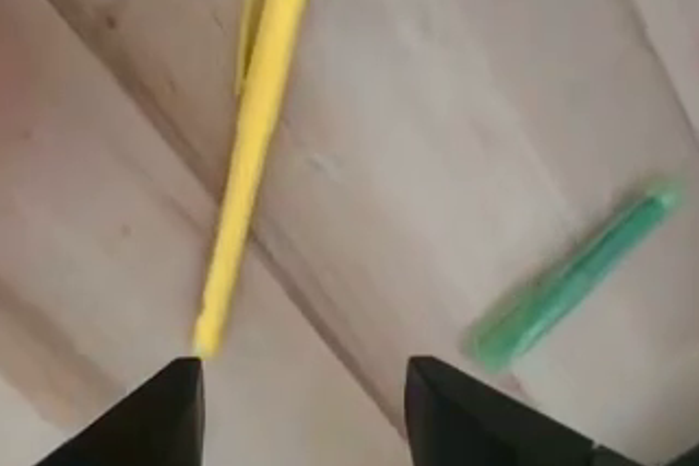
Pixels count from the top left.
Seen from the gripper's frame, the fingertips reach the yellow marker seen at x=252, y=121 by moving 0.9 cm left, 2.5 cm up and 11.5 cm forward.
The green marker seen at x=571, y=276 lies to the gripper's right.
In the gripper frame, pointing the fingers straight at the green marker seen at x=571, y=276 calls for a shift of 10.1 cm right and 2.9 cm down.
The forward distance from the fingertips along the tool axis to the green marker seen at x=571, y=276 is 13.1 cm.
